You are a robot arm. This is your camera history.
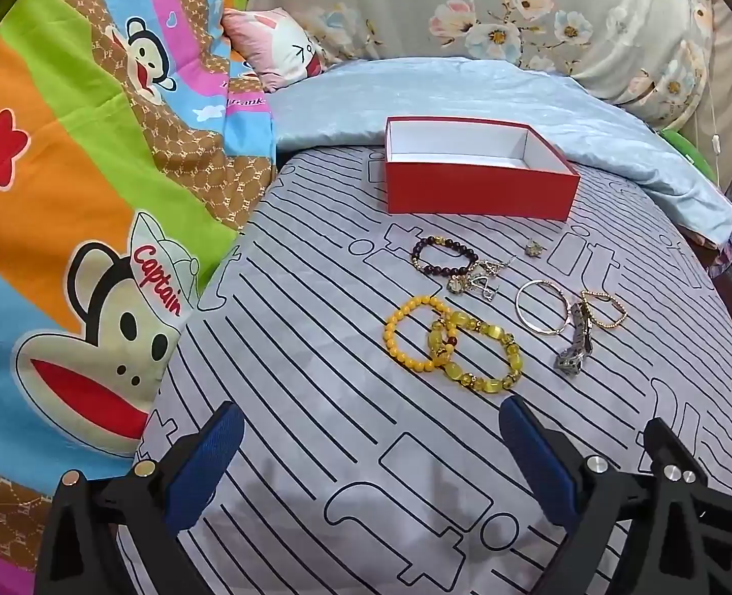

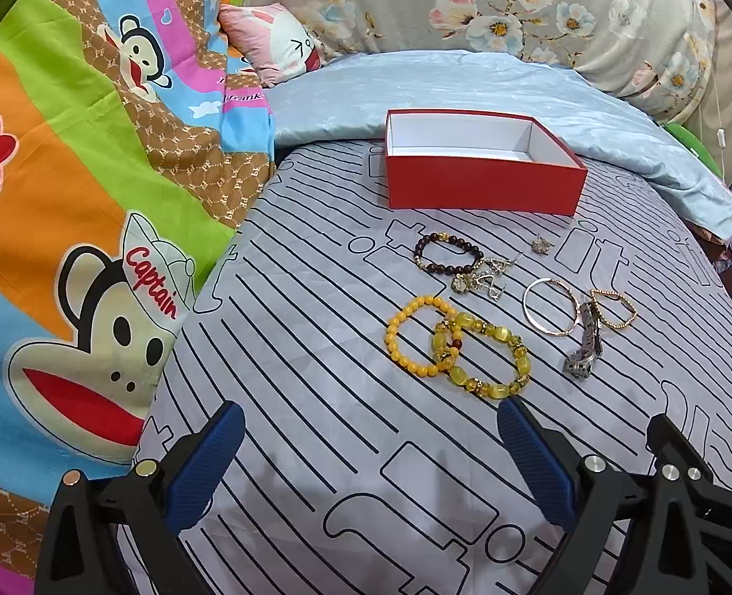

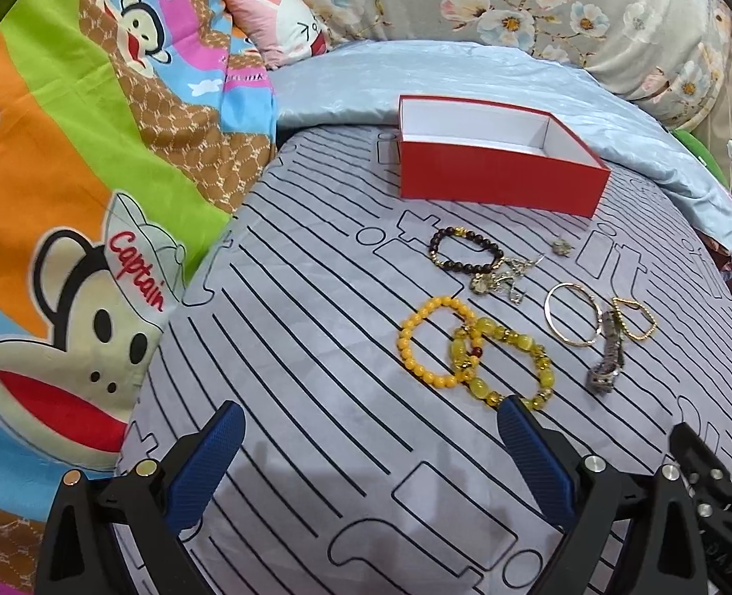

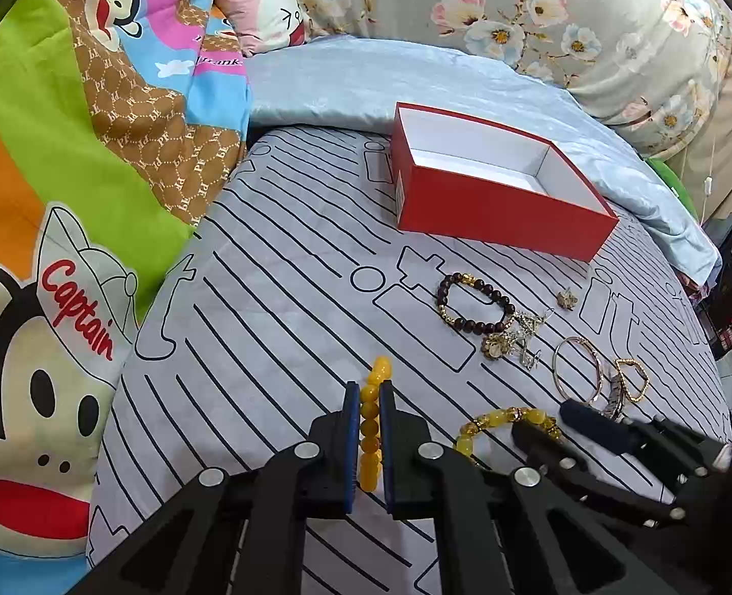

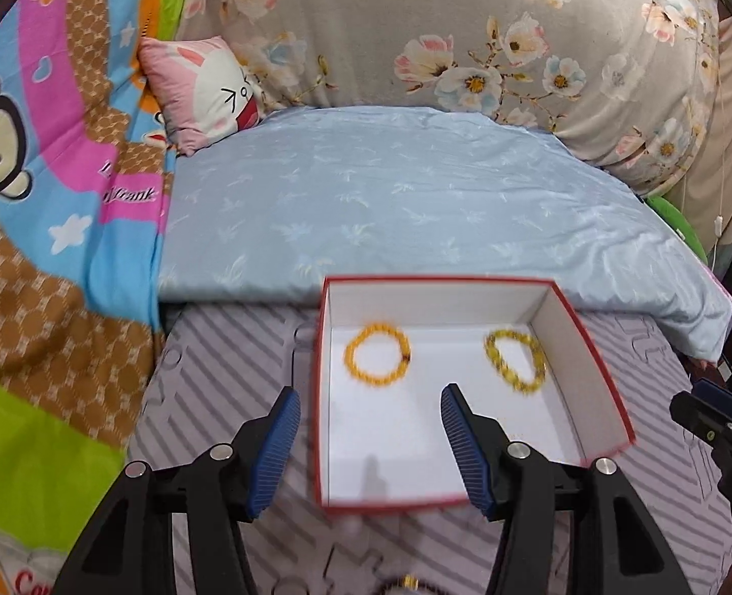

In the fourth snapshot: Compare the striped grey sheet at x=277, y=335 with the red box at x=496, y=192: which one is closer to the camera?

striped grey sheet

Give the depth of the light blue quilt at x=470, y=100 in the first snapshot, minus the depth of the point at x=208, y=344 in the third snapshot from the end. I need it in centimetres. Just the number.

37.2

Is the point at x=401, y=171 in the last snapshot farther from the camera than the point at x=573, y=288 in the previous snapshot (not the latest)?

yes

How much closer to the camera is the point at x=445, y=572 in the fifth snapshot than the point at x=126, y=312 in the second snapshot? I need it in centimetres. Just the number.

6.7

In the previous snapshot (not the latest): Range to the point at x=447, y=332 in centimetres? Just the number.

21.1

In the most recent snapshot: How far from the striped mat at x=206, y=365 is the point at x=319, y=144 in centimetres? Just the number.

53.6

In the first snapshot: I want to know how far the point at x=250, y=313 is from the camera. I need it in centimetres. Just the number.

26.7

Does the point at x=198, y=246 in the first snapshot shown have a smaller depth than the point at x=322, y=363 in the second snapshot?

no

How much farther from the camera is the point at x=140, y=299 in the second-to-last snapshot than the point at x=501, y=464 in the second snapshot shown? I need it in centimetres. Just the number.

4.1

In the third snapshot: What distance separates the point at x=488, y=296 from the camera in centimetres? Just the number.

24.0

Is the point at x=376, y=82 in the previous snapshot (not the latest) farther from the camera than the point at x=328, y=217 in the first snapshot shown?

yes

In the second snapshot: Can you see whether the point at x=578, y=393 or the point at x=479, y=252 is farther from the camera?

point at x=479, y=252

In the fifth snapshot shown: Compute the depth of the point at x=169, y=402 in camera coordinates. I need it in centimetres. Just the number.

22.8

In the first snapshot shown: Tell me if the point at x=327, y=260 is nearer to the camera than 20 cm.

no

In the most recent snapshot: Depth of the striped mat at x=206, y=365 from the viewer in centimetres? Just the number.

26.1

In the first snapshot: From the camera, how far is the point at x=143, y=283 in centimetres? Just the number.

23.7

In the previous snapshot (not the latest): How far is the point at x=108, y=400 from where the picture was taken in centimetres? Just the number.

14.7

